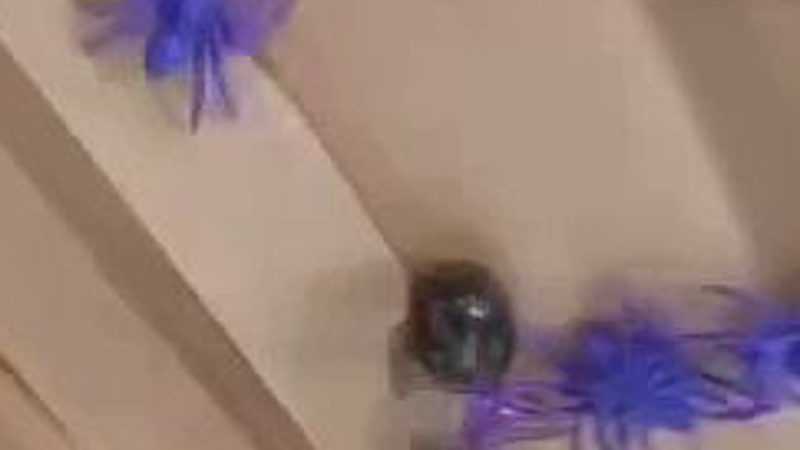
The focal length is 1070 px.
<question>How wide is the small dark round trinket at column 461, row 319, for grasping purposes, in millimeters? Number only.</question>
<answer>18</answer>
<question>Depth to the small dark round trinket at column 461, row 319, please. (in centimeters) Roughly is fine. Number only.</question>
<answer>18</answer>
